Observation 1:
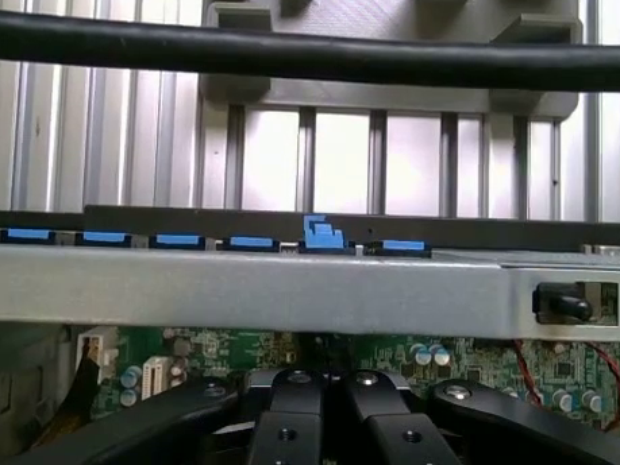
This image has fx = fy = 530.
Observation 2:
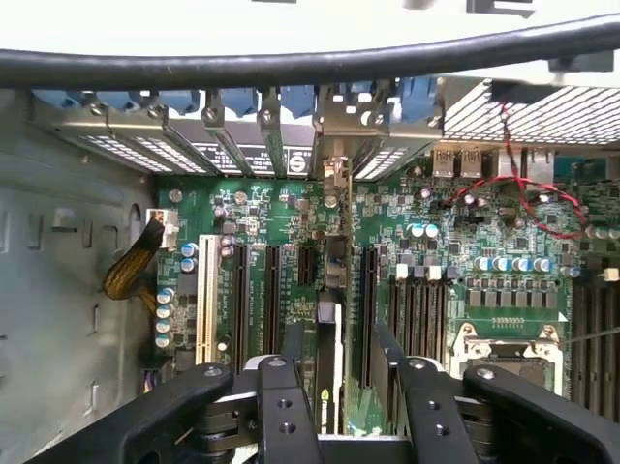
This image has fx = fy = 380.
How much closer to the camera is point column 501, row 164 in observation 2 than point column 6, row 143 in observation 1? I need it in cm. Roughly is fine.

6 centimetres

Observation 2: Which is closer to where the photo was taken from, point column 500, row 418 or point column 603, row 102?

point column 500, row 418

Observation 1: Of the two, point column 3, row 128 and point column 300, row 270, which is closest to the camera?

point column 300, row 270

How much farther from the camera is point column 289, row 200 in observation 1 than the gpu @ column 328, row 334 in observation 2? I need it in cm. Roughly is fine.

12 centimetres

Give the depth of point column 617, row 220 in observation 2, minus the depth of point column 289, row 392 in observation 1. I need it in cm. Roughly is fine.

14 centimetres

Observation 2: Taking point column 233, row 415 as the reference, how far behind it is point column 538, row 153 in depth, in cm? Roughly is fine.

13 centimetres

